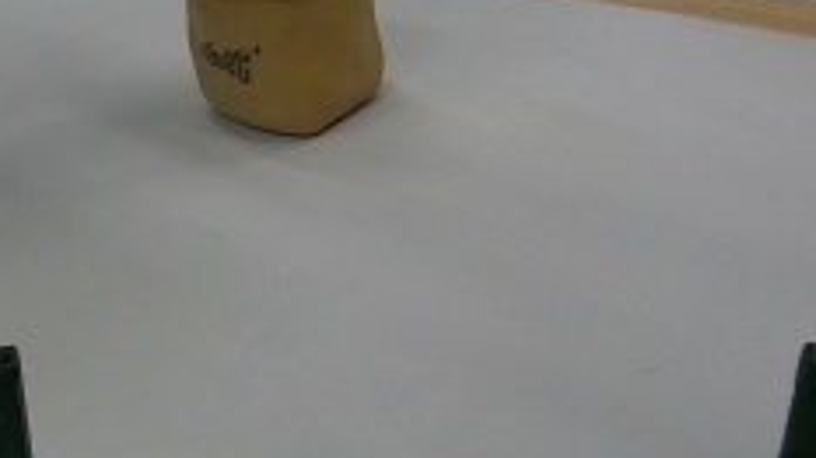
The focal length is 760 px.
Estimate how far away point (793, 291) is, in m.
0.21
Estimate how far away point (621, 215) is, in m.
0.25
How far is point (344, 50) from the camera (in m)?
0.30
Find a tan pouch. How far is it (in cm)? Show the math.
Pixel: (281, 22)
Edge pixels: (192, 25), (373, 10)
Size in the image = √((373 - 192)² + (25 - 10)²) = 182 px
Actual size ≈ 7.4 cm
Depth = focal length × actual size / size in the image = 760 × 7.4 / 182 = 30.9 cm
